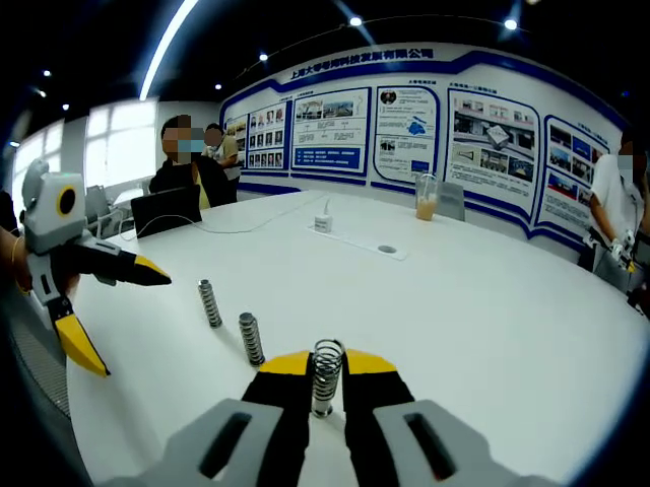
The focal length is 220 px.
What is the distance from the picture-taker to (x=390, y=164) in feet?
6.691

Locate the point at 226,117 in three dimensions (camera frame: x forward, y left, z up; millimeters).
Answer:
(3534, 2177, 2866)

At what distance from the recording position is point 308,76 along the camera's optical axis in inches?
86.14

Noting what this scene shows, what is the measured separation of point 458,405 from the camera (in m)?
0.126

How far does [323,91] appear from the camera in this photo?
84.85 inches

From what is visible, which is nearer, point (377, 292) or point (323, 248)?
point (377, 292)

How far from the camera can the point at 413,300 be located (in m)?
0.282

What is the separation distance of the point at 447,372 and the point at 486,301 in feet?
0.599

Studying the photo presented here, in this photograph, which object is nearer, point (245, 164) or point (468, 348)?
point (468, 348)

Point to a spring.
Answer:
[327, 377]

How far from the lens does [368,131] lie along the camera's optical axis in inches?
80.31

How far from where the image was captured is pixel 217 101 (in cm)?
353.1

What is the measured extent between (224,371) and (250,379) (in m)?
0.026

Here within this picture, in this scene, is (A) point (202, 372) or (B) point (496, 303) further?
(B) point (496, 303)

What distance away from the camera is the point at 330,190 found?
8.599 ft

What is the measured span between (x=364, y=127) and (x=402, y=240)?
6.714ft

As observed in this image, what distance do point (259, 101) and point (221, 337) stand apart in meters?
3.897

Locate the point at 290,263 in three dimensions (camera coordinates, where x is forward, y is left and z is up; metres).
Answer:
(0.370, 0.066, -0.022)
